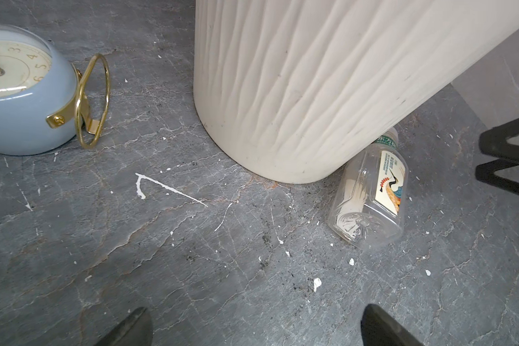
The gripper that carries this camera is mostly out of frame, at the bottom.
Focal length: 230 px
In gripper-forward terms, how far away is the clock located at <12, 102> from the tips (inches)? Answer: 3.9 inches
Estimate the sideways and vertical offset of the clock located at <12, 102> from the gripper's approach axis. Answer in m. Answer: left by 0.160 metres, up by 0.070 metres
